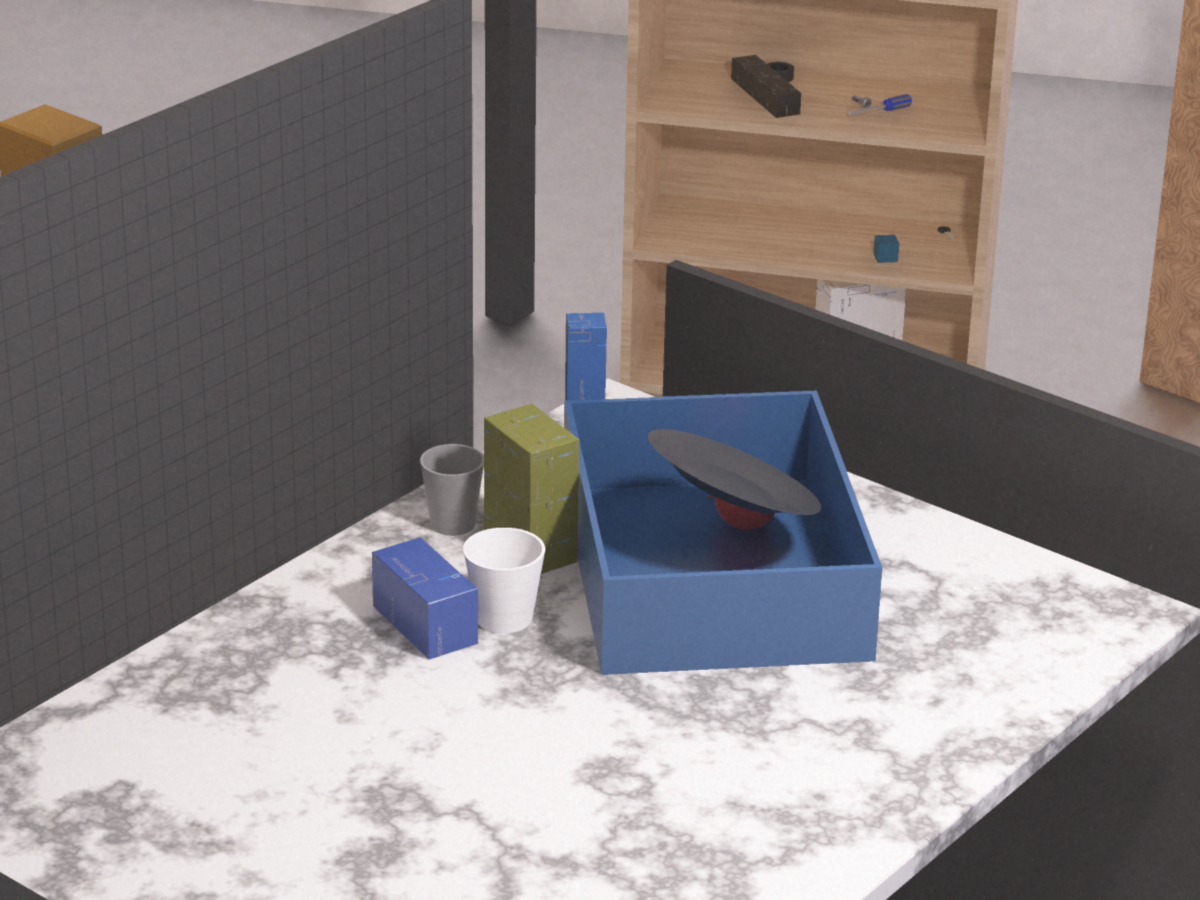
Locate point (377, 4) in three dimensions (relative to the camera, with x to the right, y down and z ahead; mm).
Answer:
(-510, -1021, 6936)

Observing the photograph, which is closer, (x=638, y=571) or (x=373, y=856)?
(x=373, y=856)

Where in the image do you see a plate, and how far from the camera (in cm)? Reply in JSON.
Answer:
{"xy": [733, 474], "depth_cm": 346.4}

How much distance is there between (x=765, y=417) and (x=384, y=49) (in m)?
0.644

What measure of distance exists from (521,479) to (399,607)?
0.205m

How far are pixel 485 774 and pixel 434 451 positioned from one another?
536 mm

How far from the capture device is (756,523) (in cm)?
349.5

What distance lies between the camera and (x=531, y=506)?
11.104ft

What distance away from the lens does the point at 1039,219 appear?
602.4 centimetres

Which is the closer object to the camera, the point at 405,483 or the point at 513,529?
the point at 513,529

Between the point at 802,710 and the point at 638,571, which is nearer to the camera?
the point at 802,710

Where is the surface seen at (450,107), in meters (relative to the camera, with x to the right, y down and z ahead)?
(-0.188, -0.430, 3.805)

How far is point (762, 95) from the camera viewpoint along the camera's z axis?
5.125m

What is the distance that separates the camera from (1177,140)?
5180 millimetres

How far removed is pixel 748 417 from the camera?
11.742 ft

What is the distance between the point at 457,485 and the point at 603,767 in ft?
1.589

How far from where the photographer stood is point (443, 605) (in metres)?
3.257

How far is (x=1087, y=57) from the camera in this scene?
6644 mm
